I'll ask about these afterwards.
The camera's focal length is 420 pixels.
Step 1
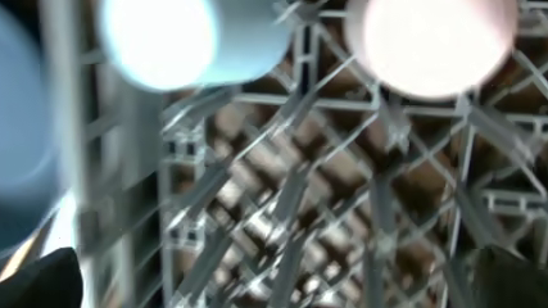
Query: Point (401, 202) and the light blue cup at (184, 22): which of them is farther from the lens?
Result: point (401, 202)
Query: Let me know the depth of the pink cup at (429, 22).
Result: 149mm
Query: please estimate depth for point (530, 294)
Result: 74mm
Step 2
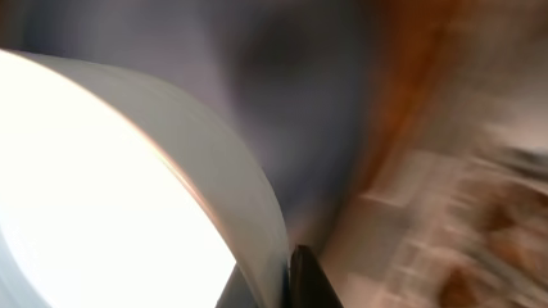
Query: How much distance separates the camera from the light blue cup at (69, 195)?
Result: 134mm
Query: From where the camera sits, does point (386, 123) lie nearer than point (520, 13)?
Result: no
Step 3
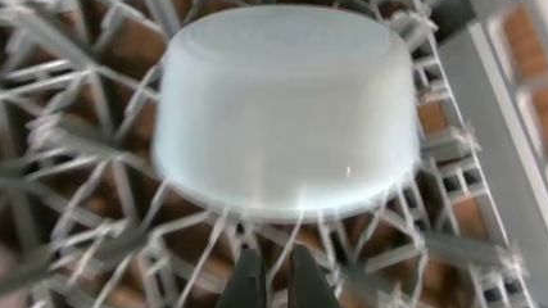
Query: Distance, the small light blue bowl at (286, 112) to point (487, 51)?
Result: 132mm
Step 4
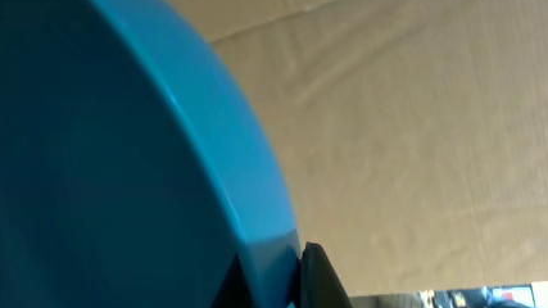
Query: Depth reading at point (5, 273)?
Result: 176mm
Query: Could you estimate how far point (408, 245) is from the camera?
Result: 556mm
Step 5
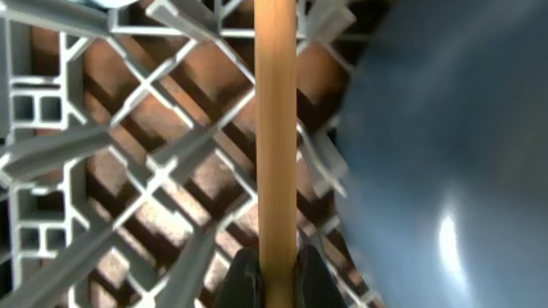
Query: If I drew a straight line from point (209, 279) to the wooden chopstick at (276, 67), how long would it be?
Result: 172mm
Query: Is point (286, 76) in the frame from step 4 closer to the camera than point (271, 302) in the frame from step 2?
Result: no
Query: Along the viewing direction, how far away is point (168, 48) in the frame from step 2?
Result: 265mm
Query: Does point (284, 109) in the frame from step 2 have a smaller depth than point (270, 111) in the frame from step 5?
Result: no
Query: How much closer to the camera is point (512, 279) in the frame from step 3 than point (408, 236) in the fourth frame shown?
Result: 306mm
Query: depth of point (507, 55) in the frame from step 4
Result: 398mm
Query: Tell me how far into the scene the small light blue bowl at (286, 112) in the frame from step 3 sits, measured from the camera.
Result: 139mm
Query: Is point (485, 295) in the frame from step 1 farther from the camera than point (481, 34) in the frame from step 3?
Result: no
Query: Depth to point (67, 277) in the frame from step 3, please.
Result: 229mm
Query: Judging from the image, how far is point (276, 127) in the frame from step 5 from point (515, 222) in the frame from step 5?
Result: 83mm
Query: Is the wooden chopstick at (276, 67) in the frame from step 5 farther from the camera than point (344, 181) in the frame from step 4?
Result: no
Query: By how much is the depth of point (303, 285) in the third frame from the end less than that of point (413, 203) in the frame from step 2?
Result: 158mm
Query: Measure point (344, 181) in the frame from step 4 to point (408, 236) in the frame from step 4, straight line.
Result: 116mm
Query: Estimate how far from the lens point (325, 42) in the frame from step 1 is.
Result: 258mm
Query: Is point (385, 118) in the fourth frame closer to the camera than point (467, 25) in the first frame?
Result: no
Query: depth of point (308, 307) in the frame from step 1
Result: 317mm
